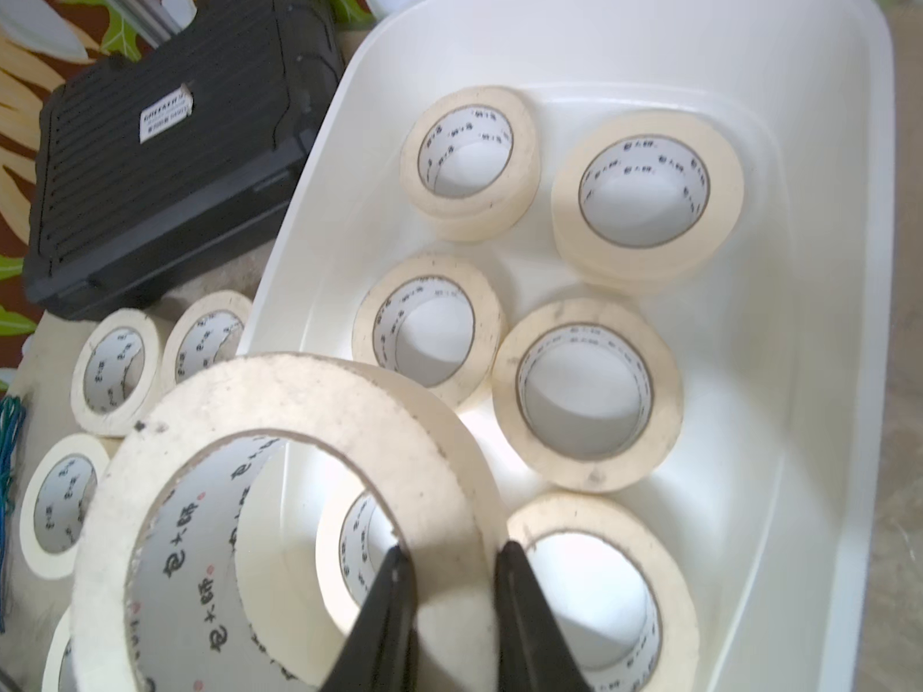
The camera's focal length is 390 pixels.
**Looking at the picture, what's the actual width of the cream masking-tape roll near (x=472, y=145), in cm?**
10.9

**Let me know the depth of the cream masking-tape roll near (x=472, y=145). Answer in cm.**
35.4

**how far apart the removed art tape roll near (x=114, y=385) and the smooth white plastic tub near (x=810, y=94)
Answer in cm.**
62.2

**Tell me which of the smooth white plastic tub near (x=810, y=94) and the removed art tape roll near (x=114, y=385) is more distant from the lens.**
removed art tape roll

